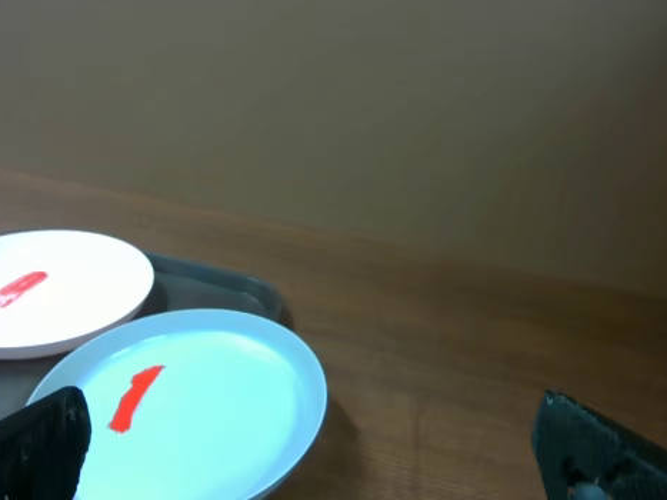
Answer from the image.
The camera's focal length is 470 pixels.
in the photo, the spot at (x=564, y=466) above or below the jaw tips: below
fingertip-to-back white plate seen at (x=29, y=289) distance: 0.396 m
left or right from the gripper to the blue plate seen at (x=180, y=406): left
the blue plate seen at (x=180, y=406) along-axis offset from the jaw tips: 0.164 m
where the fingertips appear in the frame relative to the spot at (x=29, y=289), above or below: below
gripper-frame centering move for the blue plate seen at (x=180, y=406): left 0.089 m and down 0.159 m
